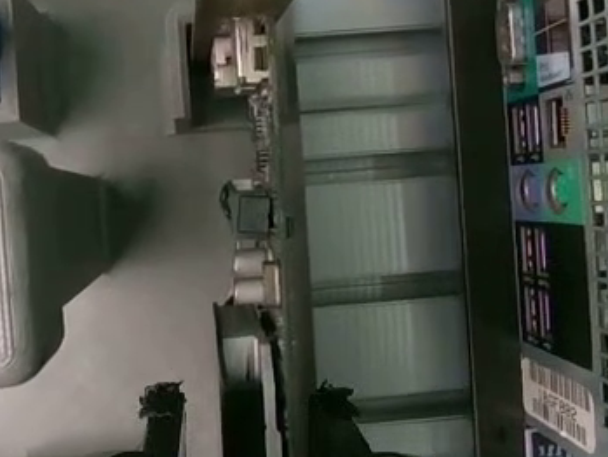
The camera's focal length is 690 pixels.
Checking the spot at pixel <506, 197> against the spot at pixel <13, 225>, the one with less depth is the spot at pixel <13, 225>.
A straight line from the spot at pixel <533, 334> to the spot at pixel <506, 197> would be 41mm long.
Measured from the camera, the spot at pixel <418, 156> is 227mm away.
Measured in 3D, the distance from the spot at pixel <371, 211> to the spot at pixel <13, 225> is 161mm.
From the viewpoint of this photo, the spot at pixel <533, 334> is 212mm away.
